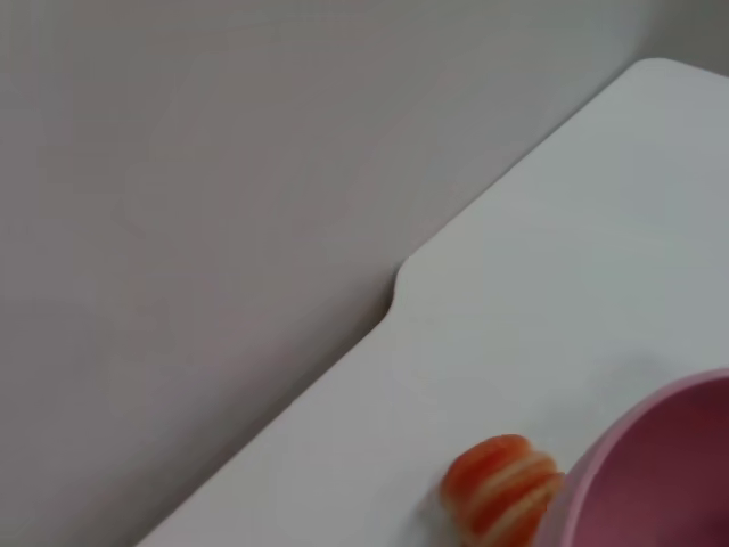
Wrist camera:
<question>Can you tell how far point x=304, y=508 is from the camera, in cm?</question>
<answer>That's 34.9 cm.</answer>
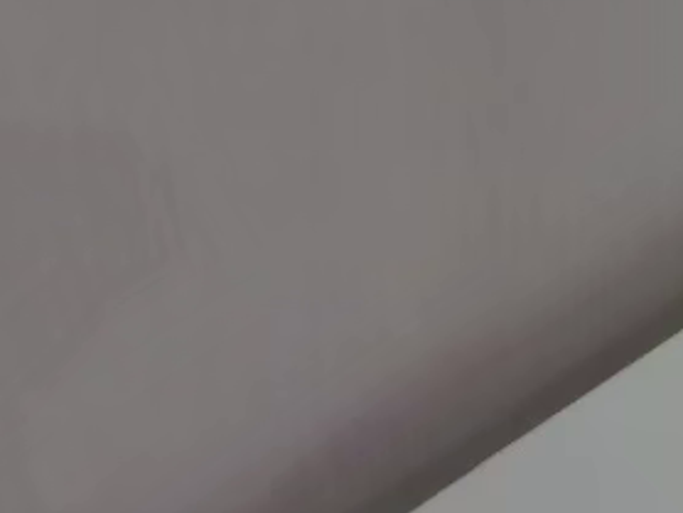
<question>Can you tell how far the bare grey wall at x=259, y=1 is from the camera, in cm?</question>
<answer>That's 27.2 cm.</answer>
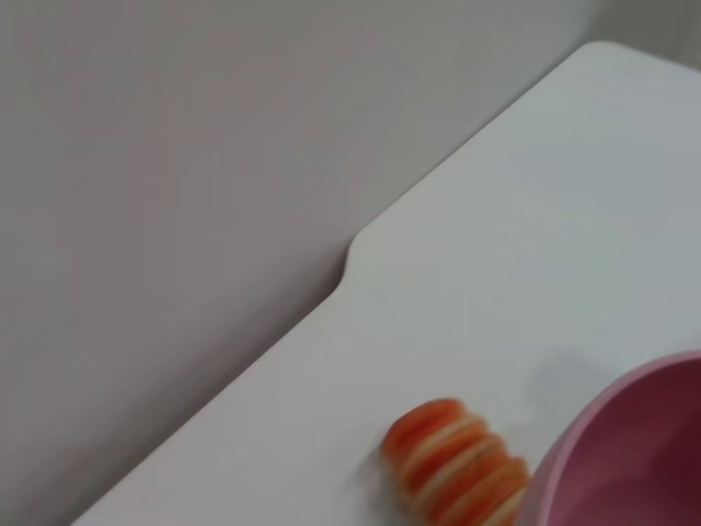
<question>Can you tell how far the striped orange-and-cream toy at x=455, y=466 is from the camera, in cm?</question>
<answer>That's 31.5 cm.</answer>
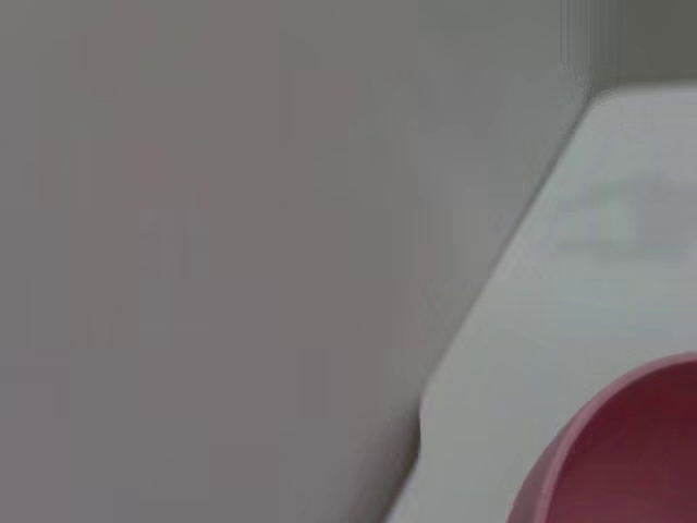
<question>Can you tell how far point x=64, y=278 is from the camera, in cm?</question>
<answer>That's 27.6 cm.</answer>
